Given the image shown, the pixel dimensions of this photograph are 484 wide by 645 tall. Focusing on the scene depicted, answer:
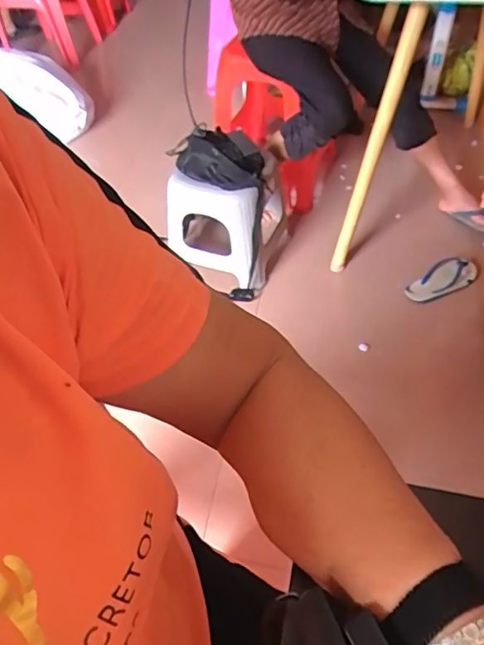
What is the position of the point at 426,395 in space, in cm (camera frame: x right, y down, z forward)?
(47.9, 18.9, 134.3)

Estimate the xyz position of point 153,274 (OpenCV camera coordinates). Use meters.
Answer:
(-0.046, -0.025, 0.268)

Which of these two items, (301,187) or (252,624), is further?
(301,187)

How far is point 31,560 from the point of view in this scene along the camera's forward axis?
0.728 feet

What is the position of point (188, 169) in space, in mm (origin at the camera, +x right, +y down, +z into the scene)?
(-135, -385, 1301)

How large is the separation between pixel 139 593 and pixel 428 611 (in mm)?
138

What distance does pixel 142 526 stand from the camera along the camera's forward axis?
260 mm

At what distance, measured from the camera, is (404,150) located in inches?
61.99

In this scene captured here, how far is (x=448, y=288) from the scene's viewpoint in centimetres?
150.5

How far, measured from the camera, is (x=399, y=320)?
4.779ft

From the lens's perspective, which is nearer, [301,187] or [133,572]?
[133,572]

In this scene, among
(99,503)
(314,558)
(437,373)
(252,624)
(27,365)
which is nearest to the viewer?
(27,365)

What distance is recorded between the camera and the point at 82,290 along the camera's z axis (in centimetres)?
23.4

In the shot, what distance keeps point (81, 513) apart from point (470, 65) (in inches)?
88.78

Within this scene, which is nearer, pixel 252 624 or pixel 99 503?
pixel 99 503

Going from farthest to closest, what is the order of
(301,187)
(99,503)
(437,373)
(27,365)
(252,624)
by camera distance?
(301,187), (437,373), (252,624), (99,503), (27,365)

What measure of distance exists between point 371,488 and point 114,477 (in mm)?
130

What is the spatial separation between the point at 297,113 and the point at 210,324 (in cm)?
117.3

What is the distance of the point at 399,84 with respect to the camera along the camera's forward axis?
124.0cm

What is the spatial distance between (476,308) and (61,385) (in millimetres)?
1425

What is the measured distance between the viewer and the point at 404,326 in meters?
1.445

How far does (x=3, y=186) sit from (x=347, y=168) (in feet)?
5.763

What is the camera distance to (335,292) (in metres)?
1.543
